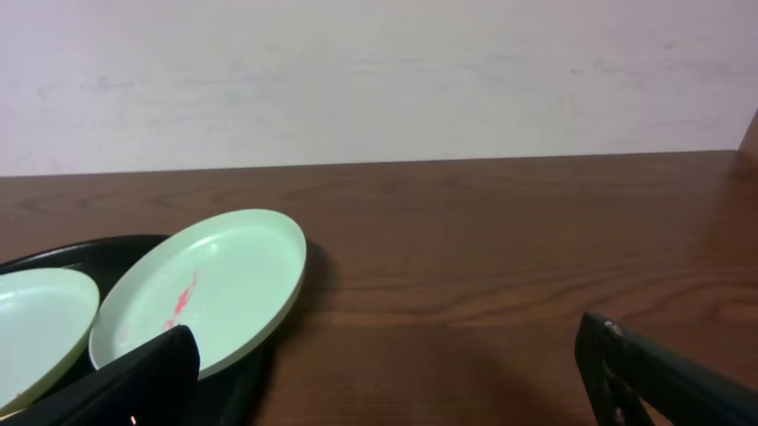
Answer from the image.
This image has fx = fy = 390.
> Say whether I should move up or down, in my camera's view, to point at the small rectangular tray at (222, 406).
down
> Identify whether the small rectangular tray is left or right of the gripper in the image.
left
> What lateral offset do the fingertips have to make up to be aligned with the plate at (214, 283)? A rough figure will do.
left: 15 centimeters
> How far forward is the plate at (214, 283), measured from the fingertips along where the gripper points? A rough figure will do.
~22 centimeters
> After going 30 centimeters forward, am I still short of the small rectangular tray? Answer yes or no.
no
